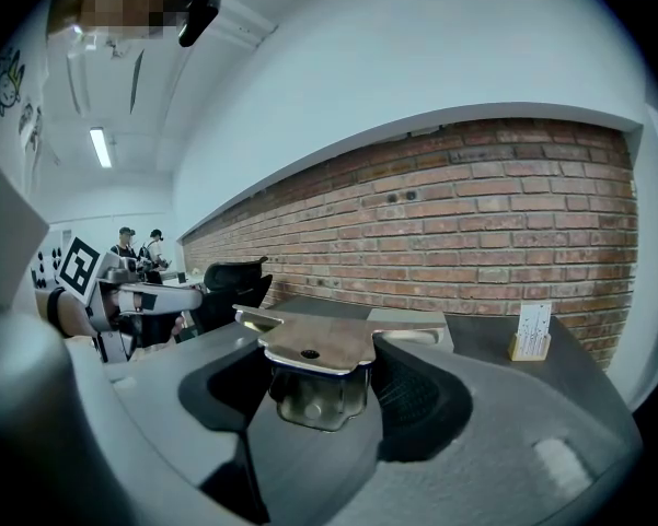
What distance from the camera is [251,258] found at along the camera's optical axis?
47.34 inches

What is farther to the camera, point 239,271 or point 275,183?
point 275,183

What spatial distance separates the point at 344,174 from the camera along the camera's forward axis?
667 millimetres

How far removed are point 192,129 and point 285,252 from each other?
2.564m

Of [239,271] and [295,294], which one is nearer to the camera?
[239,271]

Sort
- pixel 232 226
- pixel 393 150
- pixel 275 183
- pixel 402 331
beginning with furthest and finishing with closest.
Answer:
pixel 232 226 → pixel 275 183 → pixel 393 150 → pixel 402 331

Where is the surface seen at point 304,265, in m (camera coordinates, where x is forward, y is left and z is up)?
(0.885, 0.130, -0.012)

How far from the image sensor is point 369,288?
697 millimetres

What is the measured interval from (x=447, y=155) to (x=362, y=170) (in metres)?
0.321

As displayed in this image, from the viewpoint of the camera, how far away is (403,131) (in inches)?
17.72

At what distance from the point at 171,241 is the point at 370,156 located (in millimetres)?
4369

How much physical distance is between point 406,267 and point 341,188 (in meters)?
0.429

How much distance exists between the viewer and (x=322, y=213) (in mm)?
766

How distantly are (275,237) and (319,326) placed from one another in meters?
0.971

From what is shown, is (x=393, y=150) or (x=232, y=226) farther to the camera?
(x=232, y=226)

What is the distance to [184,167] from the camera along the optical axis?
1.818 meters

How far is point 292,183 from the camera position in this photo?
834mm

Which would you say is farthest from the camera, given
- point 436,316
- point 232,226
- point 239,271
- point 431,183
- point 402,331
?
point 232,226

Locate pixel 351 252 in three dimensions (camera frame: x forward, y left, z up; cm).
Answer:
(71.6, -10.0, 4.8)

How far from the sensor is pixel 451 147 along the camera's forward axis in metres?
0.423

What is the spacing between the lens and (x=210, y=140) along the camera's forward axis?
1.139 m

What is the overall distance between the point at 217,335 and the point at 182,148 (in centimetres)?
342.6

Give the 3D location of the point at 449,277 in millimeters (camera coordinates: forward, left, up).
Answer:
(515, -423, -52)
